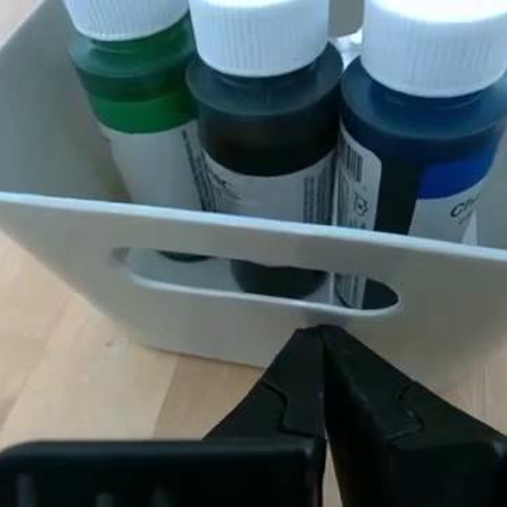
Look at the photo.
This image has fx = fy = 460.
how far to the bottle @ 427,83 from gripper tips in each direction
In metres, please. 0.018 m to the right, 0.057 m up and 0.010 m back
